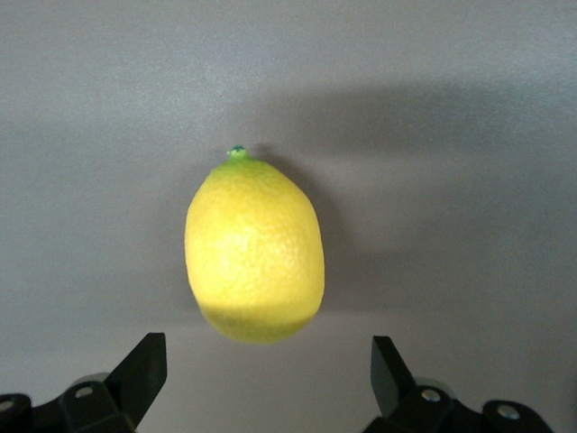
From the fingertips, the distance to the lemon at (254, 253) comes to 6.1 centimetres.
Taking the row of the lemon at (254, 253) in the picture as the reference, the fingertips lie below it.
